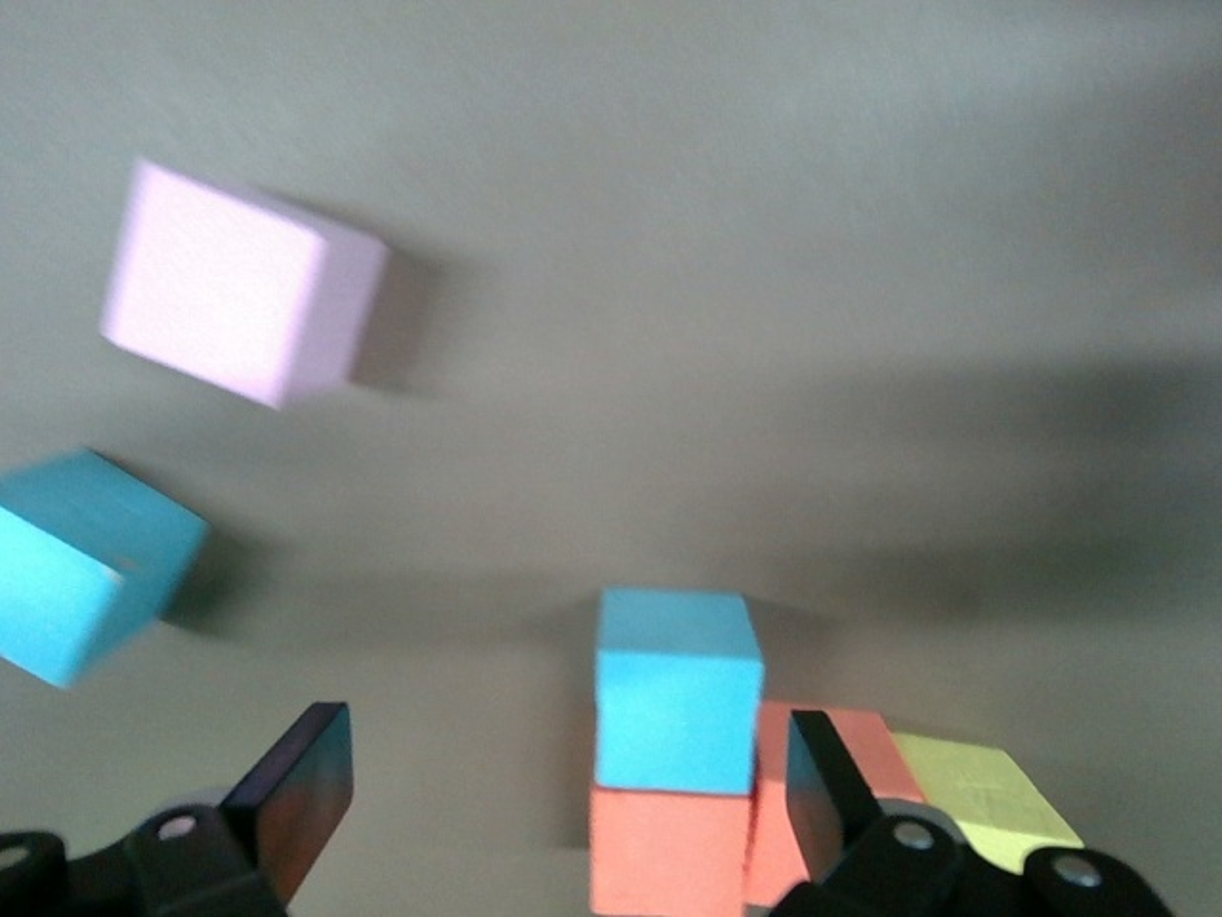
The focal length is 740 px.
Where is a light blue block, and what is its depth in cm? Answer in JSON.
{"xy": [680, 660], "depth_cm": 27.2}
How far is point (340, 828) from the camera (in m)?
0.37
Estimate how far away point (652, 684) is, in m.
0.28
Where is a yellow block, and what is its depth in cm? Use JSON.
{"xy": [978, 784], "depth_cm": 31.0}
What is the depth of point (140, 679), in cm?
34.9
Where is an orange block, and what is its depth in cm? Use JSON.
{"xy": [669, 851], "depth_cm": 29.5}
